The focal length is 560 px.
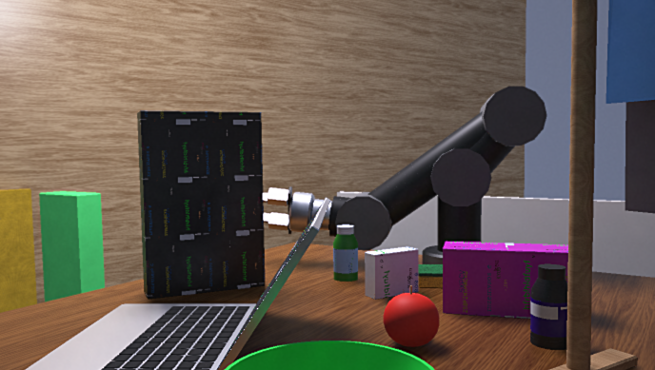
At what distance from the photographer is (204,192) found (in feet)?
2.993

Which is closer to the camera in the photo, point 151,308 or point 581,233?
point 581,233

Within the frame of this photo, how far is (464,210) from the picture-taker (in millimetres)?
1044

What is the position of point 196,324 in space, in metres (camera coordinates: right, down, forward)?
(-0.166, 0.178, 0.708)

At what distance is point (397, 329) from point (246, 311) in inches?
9.07

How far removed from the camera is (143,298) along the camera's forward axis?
0.892 meters

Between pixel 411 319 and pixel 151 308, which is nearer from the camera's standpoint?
pixel 411 319

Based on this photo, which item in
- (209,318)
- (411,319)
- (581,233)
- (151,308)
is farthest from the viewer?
(151,308)

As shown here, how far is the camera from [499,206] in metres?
1.355

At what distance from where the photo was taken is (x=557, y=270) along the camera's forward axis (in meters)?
0.643

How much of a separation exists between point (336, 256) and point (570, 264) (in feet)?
1.636

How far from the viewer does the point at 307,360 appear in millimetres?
483

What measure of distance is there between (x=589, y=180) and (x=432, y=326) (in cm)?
23.3

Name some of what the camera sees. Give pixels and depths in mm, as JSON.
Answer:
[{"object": "laptop", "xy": [151, 349], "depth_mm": 620}, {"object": "box", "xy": [201, 202], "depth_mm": 911}, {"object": "bottle", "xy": [346, 254], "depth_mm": 985}]

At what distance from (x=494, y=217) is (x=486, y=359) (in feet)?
2.591

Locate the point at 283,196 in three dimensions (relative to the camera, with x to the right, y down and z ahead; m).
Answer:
(-0.089, 0.023, 1.123)

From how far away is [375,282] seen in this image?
2.838 feet

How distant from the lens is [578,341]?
54.7cm
